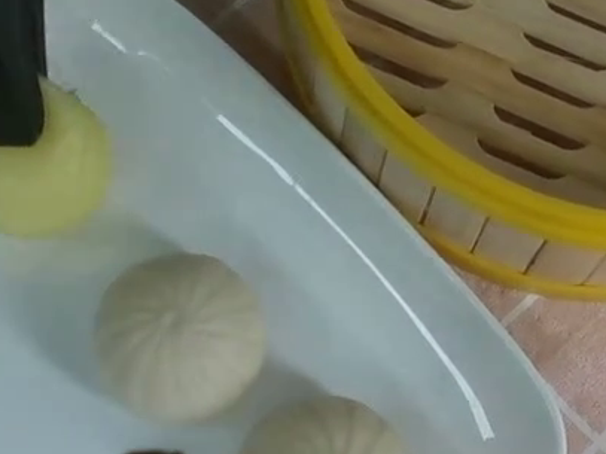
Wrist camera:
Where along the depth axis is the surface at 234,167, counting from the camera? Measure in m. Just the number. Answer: 0.45
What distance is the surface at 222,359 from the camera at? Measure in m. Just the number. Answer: 0.40
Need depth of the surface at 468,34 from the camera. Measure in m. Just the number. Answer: 0.45
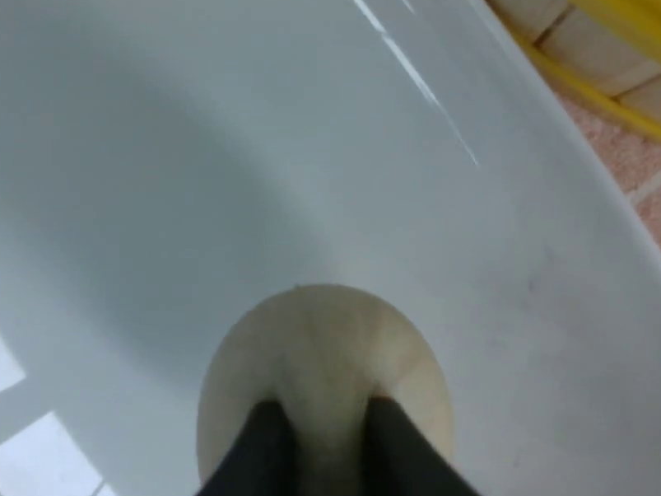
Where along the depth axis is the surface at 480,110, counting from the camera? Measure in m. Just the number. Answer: 0.16
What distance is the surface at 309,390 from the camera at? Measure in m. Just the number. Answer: 0.11
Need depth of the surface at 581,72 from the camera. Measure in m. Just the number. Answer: 0.15
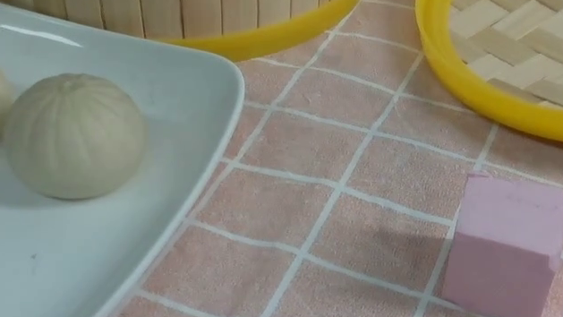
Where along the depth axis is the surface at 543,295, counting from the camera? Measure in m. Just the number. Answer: 0.27
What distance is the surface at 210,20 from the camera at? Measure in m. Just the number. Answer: 0.39
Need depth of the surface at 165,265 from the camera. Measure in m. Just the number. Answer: 0.30
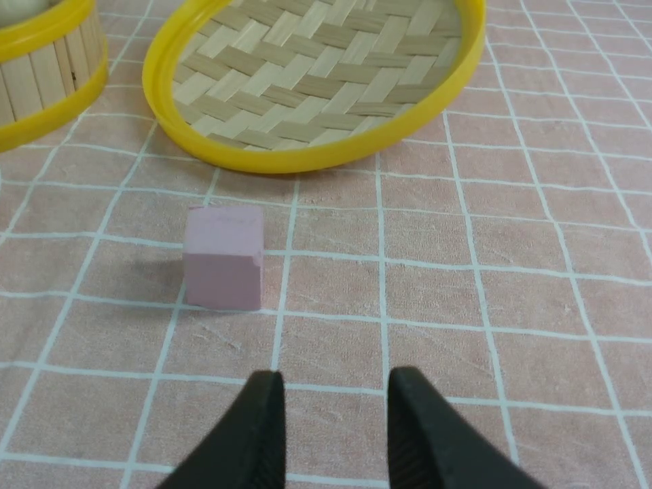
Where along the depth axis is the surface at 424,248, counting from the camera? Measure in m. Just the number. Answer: 0.33
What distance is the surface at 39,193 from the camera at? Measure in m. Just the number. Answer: 0.34
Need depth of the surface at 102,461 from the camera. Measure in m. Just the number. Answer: 0.23
